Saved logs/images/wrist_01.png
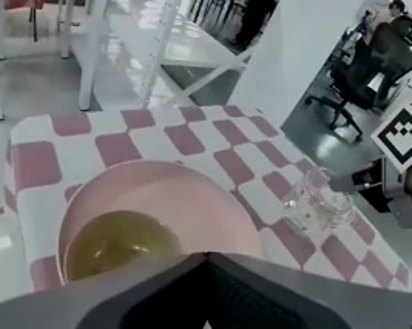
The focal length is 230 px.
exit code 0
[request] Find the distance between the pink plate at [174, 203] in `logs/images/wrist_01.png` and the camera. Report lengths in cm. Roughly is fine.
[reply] 34 cm
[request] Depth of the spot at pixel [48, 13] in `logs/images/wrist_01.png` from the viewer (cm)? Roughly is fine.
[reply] 203 cm
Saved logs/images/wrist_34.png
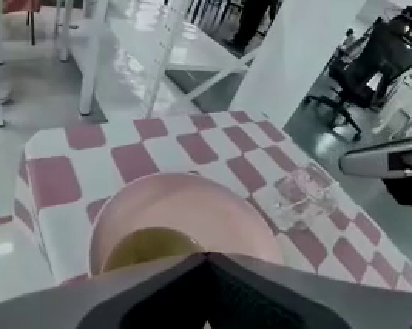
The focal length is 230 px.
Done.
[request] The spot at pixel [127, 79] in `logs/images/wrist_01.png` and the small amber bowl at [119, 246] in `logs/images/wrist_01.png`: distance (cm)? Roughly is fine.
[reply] 143 cm
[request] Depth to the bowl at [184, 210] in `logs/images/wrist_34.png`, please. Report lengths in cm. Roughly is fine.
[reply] 34 cm
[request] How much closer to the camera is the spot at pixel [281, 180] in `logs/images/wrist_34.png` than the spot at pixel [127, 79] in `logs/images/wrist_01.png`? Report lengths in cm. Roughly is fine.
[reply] 94 cm
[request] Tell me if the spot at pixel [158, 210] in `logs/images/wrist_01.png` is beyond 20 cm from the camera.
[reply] Yes
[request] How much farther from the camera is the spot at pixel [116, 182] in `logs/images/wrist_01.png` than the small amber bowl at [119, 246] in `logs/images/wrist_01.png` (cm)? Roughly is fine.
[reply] 6 cm
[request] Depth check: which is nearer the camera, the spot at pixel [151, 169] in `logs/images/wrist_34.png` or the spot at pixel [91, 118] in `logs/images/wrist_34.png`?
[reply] The spot at pixel [151, 169] in `logs/images/wrist_34.png`
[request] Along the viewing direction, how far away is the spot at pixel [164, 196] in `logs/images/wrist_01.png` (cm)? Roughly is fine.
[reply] 34 cm
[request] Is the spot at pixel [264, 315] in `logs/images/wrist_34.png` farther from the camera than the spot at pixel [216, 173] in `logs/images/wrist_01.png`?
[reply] No
